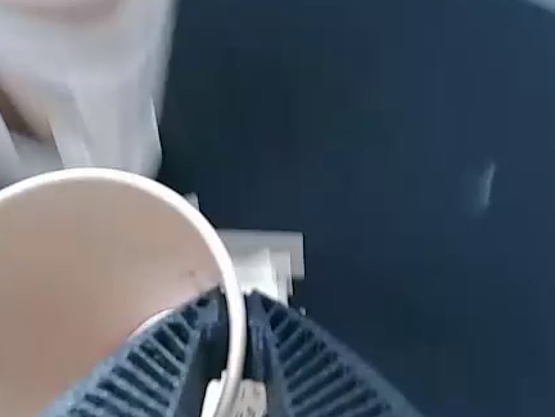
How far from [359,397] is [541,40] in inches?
15.43

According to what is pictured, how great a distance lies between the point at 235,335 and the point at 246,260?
0.196m

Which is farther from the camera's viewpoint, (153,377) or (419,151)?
(419,151)

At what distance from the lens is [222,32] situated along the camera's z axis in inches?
13.93

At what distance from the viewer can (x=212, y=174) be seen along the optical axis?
32.5cm

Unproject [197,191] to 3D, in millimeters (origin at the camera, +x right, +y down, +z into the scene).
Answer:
(-44, -10, 321)

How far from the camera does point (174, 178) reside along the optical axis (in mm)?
321

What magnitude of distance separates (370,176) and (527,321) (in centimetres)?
12.6

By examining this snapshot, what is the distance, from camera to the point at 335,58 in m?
0.367

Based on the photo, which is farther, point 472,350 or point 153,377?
point 472,350

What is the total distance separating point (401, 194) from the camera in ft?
1.145

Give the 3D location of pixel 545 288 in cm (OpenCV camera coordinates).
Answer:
(16.2, 4.9, 35.4)

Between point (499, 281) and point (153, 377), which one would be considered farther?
point (499, 281)

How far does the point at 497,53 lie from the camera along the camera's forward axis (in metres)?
0.402

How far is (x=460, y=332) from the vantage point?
332 mm

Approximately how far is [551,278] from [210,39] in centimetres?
25.3

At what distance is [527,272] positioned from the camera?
355 millimetres

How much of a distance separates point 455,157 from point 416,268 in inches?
3.10

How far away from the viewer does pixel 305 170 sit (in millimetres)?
339

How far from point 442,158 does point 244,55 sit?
13.7cm

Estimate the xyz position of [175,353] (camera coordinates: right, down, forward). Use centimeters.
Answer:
(-2.0, 2.8, 11.3)
